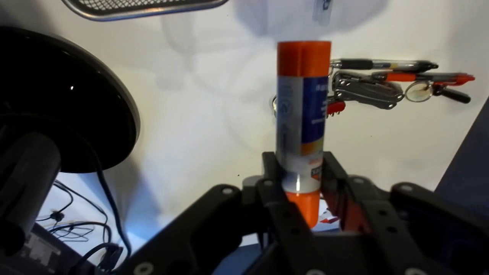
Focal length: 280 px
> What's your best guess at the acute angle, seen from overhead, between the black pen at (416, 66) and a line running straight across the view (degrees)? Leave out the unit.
6
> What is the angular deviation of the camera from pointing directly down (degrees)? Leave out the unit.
45
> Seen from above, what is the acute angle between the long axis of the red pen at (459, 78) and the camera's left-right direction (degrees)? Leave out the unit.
6
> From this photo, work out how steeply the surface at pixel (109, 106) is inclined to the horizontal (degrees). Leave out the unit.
2
